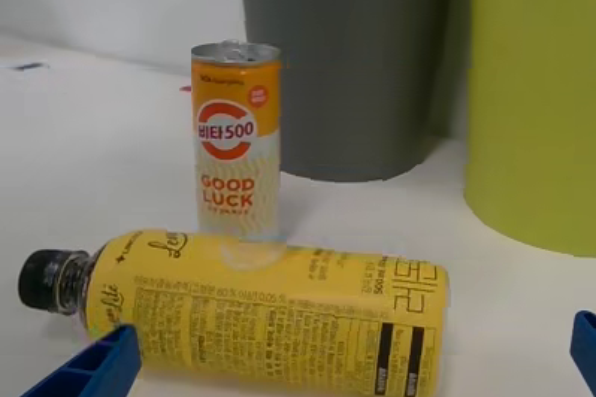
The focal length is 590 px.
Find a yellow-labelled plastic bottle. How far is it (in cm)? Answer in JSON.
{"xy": [365, 324], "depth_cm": 25.0}
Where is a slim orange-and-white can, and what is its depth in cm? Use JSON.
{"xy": [235, 99], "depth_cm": 32.8}
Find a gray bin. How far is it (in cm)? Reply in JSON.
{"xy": [357, 9], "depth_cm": 43.1}
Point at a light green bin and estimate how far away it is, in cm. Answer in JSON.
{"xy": [593, 69], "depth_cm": 35.3}
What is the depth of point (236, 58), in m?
0.336
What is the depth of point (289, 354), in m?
0.254
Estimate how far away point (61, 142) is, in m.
0.542
